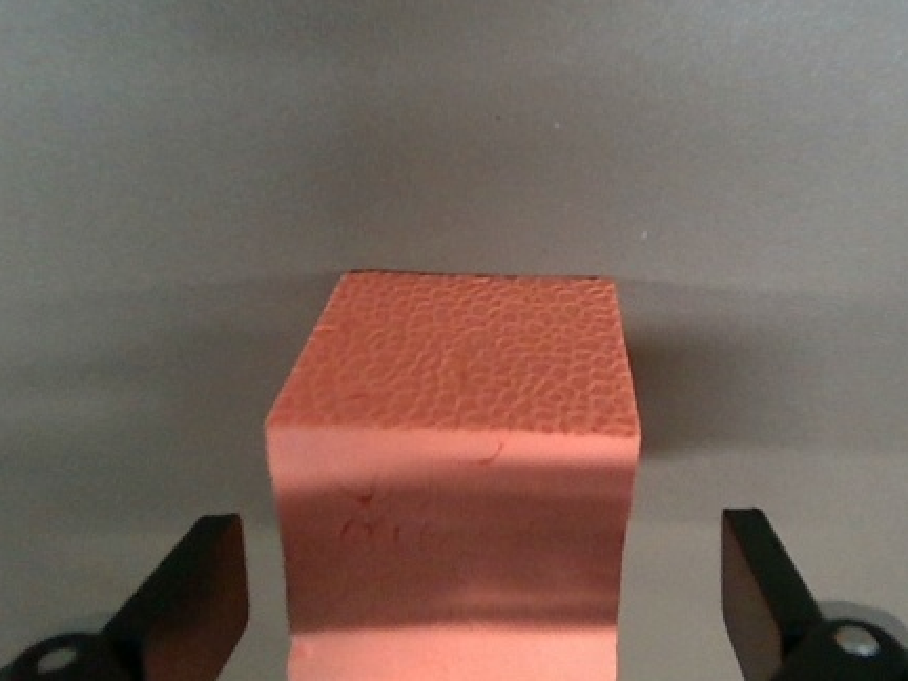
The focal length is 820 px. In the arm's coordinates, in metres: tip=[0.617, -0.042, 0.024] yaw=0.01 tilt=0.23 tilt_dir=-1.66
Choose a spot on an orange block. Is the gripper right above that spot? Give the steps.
Orange block: pixel (457, 488)
Where the gripper would land: (485, 530)
Error right in the picture ≈ -0.003 m
Error up in the picture ≈ 0.027 m
Picture right, in the arm's axes = (cos(yaw), sin(yaw)) = (cos(0.01), sin(0.01)) = (1.000, 0.010)
Picture up, in the arm's axes = (-sin(yaw), cos(yaw)) = (-0.010, 1.000)
Move = error right × picture right + error up × picture up = -0.003 × (1.000, 0.010) + 0.027 × (-0.010, 1.000) = (-0.003, 0.027) m
Target = tip + move = (0.617, -0.042) + (-0.003, 0.027) = (0.614, -0.015) m
Length of the move = √((-0.003)² + 0.027²) = 0.027 m
Lined up (within 0.02 m)? 0.027 ≥ 0.02, so no
